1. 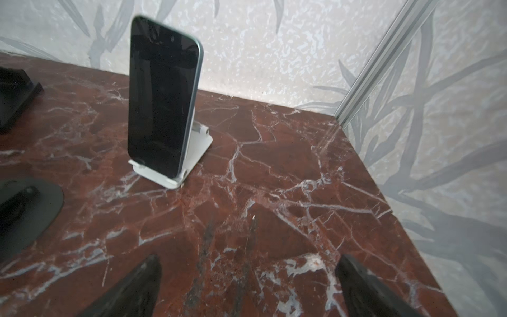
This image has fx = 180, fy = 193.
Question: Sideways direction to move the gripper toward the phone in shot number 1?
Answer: left

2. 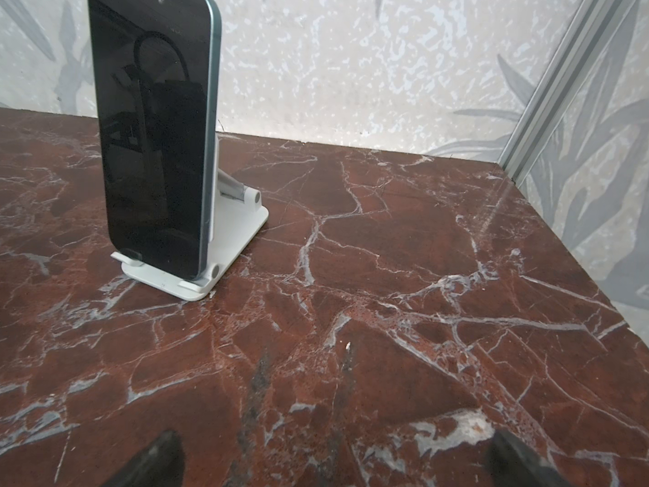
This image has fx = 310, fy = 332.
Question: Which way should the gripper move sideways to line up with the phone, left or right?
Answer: left

